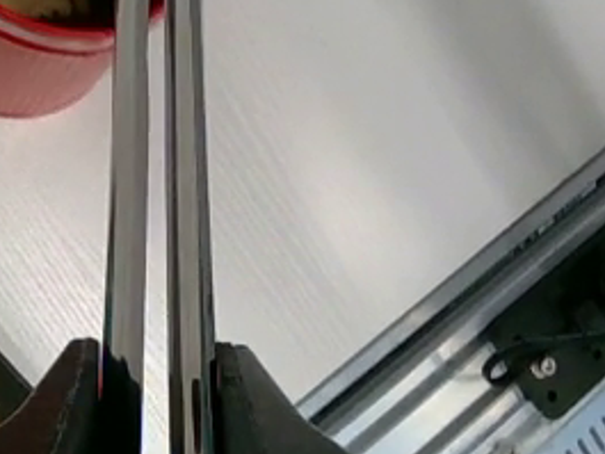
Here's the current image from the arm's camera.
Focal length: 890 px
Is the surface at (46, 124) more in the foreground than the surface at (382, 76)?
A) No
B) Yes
B
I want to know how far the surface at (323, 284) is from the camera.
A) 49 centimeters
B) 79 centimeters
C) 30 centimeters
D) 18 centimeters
A
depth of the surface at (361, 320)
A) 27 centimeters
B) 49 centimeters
B
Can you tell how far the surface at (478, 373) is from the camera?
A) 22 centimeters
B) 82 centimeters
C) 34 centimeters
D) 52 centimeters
D
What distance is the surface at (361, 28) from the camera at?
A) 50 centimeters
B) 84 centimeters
A
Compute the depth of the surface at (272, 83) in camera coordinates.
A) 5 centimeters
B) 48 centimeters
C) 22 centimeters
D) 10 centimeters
B
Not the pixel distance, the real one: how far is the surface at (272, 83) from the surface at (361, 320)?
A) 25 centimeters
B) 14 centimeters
B
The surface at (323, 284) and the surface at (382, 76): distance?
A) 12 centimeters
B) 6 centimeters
A
